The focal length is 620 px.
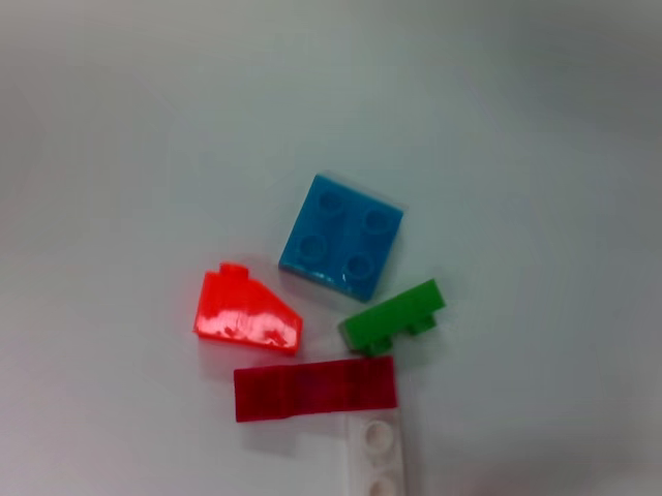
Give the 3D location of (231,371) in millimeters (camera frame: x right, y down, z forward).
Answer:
(-33, 38, 197)

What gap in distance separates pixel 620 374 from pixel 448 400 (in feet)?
0.193

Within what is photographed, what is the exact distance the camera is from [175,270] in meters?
0.201

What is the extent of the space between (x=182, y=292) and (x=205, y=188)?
35 millimetres

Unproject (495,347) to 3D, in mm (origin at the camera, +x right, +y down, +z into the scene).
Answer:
(52, 32, 208)

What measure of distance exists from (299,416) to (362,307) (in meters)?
0.040

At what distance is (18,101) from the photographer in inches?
8.06

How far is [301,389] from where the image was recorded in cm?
18.9

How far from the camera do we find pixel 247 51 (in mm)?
217

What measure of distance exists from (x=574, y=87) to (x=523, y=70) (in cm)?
1.9

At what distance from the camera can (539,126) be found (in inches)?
8.79

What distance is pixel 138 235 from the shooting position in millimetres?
201

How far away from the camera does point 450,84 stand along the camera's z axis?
0.223 metres

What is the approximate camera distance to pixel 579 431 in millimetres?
205

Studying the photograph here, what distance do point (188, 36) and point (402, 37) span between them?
7.4 centimetres

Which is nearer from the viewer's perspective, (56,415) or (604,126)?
(56,415)

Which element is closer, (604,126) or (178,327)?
(178,327)

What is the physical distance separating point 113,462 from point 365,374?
80 mm

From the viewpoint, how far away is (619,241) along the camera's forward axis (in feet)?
0.717

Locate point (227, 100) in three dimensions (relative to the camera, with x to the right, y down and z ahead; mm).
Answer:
(-37, -51, 213)
